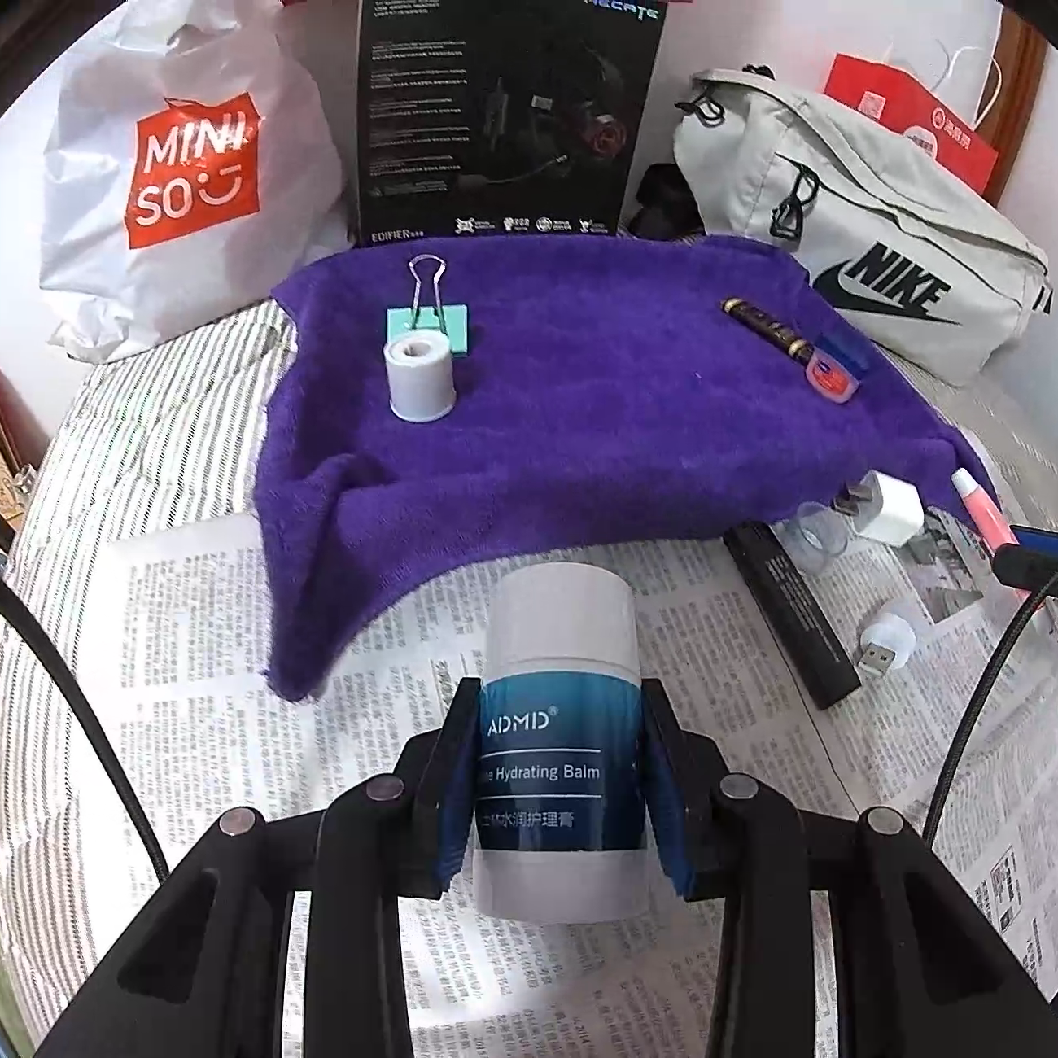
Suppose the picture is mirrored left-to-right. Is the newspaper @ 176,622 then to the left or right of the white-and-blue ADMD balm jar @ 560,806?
right
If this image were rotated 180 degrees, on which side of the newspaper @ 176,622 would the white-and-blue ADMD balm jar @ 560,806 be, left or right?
left
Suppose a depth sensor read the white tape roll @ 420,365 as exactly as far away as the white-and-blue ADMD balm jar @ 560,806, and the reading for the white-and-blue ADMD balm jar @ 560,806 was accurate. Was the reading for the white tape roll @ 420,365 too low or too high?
too low
